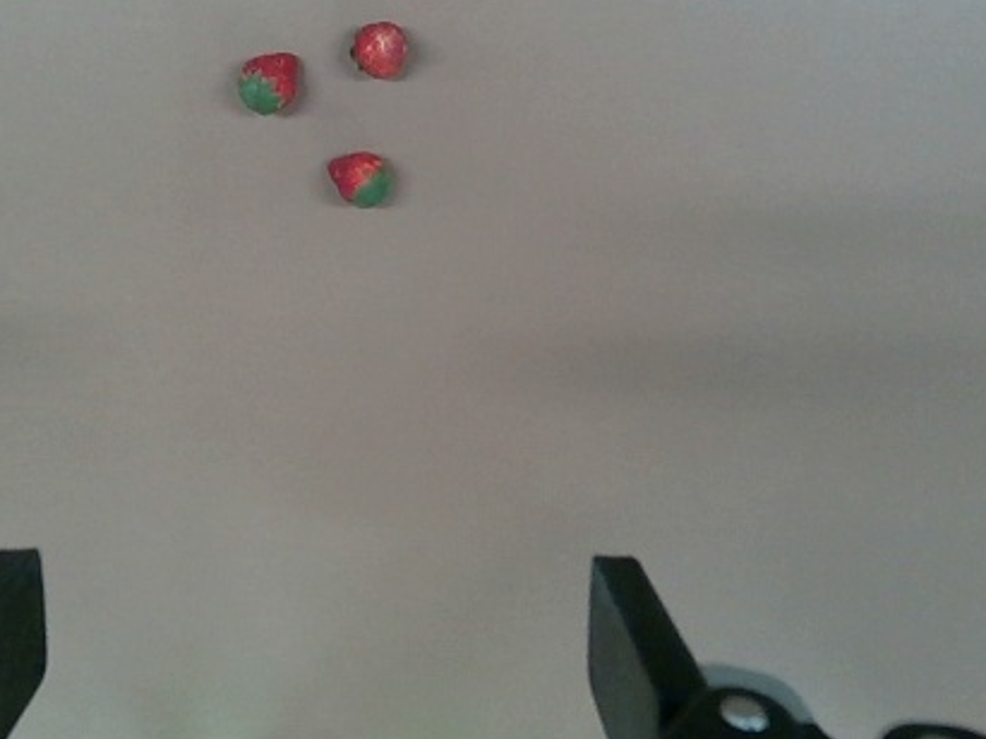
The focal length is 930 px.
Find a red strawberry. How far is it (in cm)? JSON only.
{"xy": [272, 77], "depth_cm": 51.4}
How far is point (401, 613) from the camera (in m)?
0.640
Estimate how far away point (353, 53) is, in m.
0.528
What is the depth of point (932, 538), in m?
0.622
